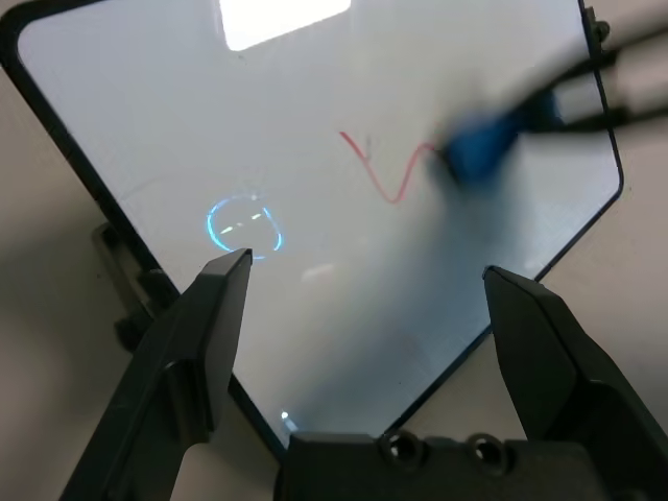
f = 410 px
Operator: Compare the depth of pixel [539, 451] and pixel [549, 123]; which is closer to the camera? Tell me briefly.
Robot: Looks like pixel [539, 451].
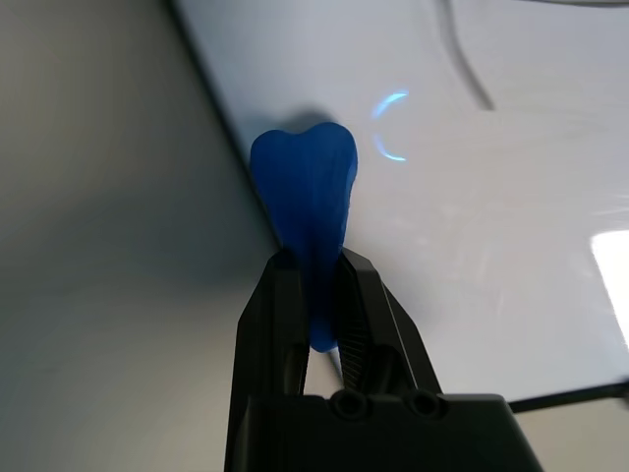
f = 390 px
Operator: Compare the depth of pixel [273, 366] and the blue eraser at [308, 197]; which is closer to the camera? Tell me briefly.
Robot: Looks like pixel [273, 366].
